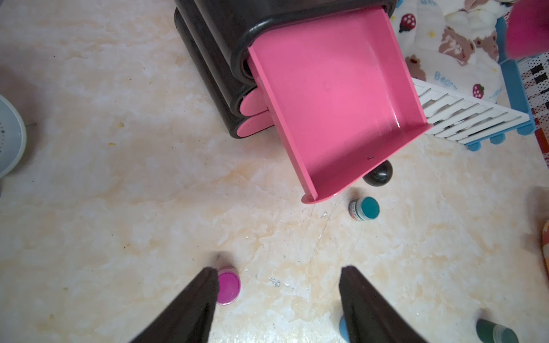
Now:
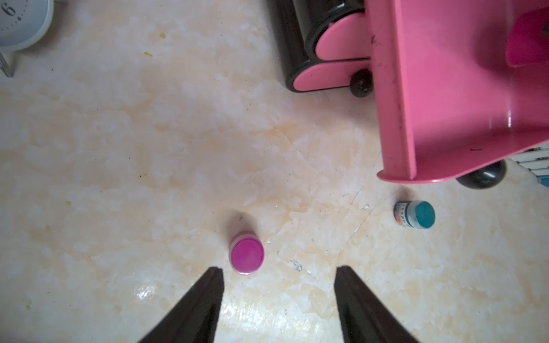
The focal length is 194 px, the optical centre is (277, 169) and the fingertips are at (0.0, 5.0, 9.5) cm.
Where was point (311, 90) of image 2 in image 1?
[255, 132]
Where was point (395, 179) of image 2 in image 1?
[309, 201]
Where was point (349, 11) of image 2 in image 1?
[252, 87]
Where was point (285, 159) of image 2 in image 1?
[246, 195]
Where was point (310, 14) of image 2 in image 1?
[229, 90]
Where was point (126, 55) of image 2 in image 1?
[93, 150]
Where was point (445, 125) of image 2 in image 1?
[345, 145]
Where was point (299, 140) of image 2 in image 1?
[255, 175]
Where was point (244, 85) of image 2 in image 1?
[198, 145]
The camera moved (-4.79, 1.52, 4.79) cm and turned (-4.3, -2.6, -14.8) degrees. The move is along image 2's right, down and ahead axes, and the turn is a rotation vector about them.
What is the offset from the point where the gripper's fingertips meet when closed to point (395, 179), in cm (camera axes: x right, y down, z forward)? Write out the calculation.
Same point in image 1: (309, 201)
Lens distortion: small
Corrected for the turn = (309, 201) rotated by (4.3, 2.6, 14.8) degrees = (310, 195)
Disparity in x = 310 - 395 = -85 px
Pixels from centre = 310 - 277 = 33 px
Depth = (focal length * move right - pixels from centre * move ahead) / disparity = (194 * (-4.79) - 33 * 4.79) / (-85) = (-929.26 - 158.07) / (-85) = -1087.33 / (-85) = 12.8 cm
Right of the camera = (x - centre x) * depth / focal length = (395 - 277) * 12.8 / 194 = 7.8 cm
Down from the camera = (y - centre y) * depth / focal length = (179 - 169) * 12.8 / 194 = 0.7 cm
Offset = (right, down, depth) - fingertips = (7.8, 0.7, 12.8) - (0.0, 5.0, 9.5) = (7.8, -4.3, 3.3) cm
Would closing now pinch that exact spot? no
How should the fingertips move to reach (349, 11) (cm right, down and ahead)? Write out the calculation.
Same point in image 1: (252, 87)
Lens distortion: small
Corrected for the turn = (252, 87) rotated by (4.3, 2.6, 14.8) degrees = (284, 67)
Disparity in x = 284 - 349 = -65 px
Pixels from centre = 284 - 277 = 7 px
Depth = (focal length * move right - pixels from centre * move ahead) / disparity = (194 * (-4.79) - 7 * 4.79) / (-65) = (-929.26 - 33.53) / (-65) = -962.79 / (-65) = 14.8 cm
Right of the camera ~ 5.5 cm
Down from the camera ~ -11.4 cm
Offset = (right, down, depth) - fingertips = (5.5, -11.4, 14.8) - (0.0, 5.0, 9.5) = (5.5, -16.4, 5.3) cm
Would closing now pinch that exact spot? no
